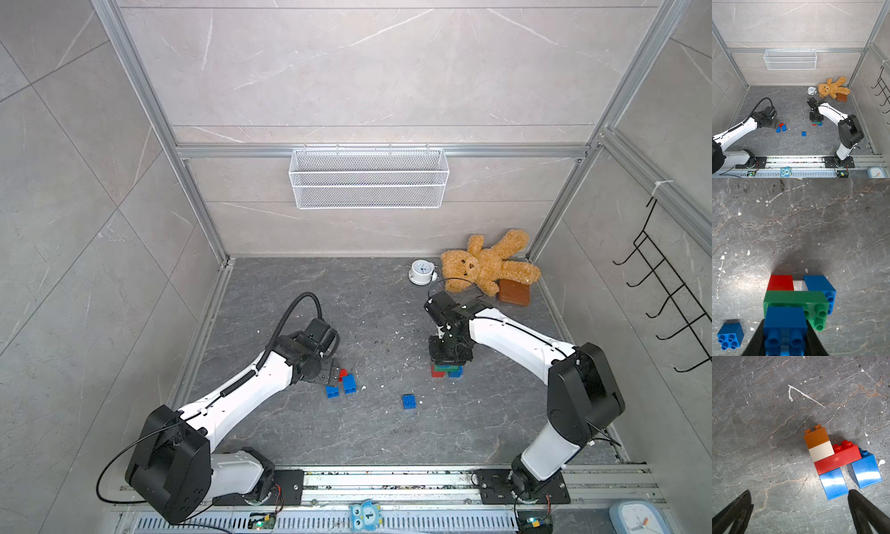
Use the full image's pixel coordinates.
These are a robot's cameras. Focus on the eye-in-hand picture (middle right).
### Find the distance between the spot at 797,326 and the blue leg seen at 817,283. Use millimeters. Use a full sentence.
The Euclidean distance from the spot at 797,326 to the blue leg seen at 817,283 measures 71 millimeters.

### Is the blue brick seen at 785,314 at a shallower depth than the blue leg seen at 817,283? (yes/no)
Yes.

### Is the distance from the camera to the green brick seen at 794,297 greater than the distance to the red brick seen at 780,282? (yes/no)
No.

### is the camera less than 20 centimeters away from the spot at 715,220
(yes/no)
Yes.

